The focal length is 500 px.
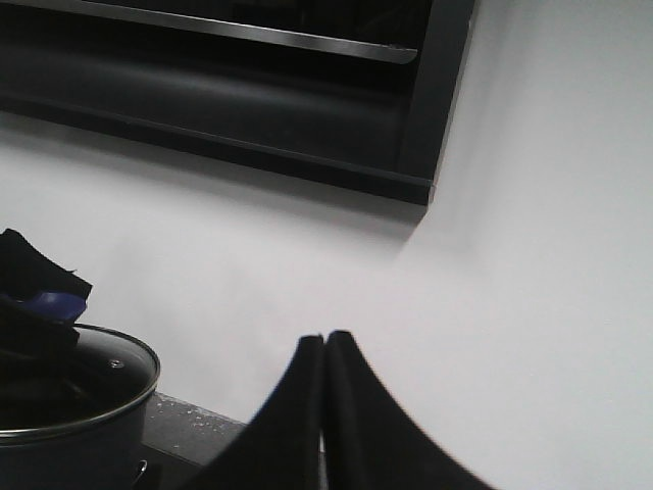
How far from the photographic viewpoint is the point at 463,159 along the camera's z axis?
0.500 m

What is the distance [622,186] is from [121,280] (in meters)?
0.568

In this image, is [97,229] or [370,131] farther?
[97,229]

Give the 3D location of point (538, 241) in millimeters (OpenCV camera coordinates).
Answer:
(202, 7, 487)

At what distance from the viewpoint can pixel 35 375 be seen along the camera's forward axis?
0.330 m

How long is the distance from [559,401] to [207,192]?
0.439 m

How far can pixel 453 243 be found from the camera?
1.680 feet

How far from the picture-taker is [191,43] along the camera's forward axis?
544 mm

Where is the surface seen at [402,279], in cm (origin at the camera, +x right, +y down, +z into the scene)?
(7.7, 4.8, 53.3)

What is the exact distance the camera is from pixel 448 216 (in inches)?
20.12

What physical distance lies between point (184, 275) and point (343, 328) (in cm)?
20.7

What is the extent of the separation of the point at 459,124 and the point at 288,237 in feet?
0.723

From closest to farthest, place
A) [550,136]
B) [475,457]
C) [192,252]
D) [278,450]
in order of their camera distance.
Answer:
[278,450] → [550,136] → [475,457] → [192,252]

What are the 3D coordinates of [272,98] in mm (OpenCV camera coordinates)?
(-60, -141, 520)

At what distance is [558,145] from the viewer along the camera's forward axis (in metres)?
0.471

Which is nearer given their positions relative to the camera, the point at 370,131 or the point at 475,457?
the point at 370,131

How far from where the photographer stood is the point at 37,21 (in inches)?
23.55

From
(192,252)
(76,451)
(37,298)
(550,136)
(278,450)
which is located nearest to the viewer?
(278,450)

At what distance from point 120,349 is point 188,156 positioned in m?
0.268

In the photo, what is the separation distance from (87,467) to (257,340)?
0.286 m

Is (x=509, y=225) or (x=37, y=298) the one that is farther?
(x=509, y=225)

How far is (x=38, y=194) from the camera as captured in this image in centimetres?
66.1

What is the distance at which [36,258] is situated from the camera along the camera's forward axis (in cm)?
37.4
